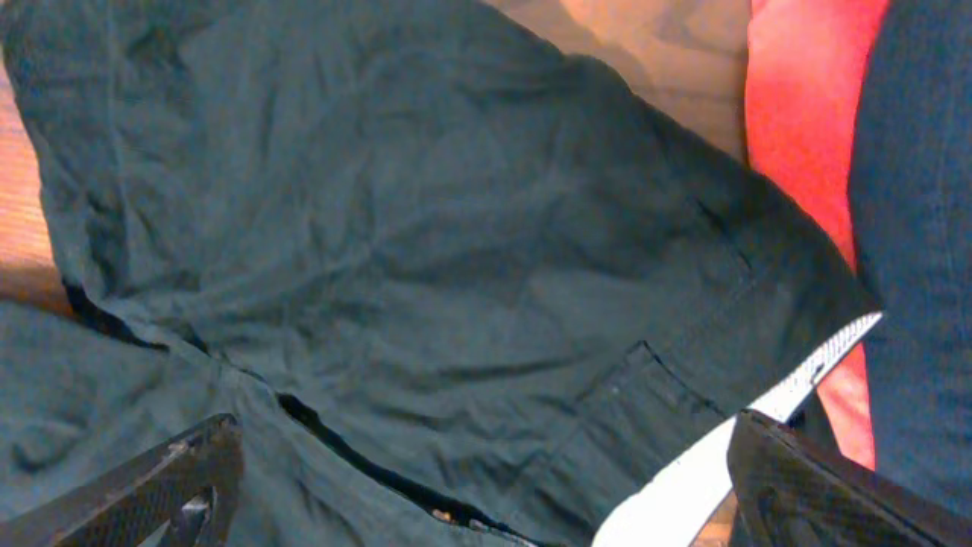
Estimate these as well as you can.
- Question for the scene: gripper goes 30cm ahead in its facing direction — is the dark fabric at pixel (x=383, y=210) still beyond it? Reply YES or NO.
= NO
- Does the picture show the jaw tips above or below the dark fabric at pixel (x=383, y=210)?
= below
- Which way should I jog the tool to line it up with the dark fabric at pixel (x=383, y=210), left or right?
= left
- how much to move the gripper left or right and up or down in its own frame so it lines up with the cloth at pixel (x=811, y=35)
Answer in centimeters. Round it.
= 15 right, then 8 up
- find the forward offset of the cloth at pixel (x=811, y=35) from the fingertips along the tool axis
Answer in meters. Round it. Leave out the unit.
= 0.17
